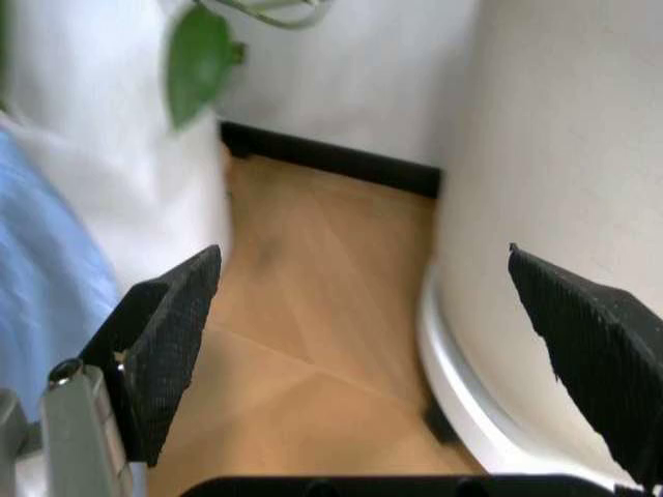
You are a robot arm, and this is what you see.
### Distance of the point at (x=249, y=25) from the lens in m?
0.779m or so.

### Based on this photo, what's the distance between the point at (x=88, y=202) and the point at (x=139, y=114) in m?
Straight line: 0.119m.

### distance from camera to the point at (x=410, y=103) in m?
Looks like 0.741m.

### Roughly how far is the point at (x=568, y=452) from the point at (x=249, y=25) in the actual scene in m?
Around 0.832m.

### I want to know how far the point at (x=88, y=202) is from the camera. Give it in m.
Looks like 0.457m.

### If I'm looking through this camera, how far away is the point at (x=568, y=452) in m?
0.331m or so.

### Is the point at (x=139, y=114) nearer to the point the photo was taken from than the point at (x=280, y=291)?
yes

